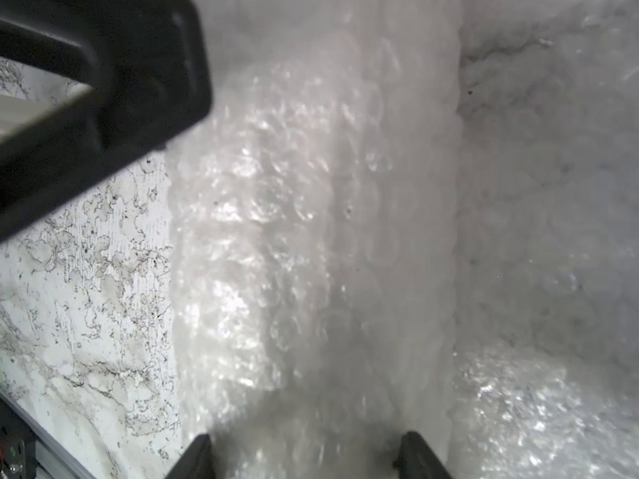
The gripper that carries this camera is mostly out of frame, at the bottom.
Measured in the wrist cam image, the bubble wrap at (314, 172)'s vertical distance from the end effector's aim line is 3 inches up.
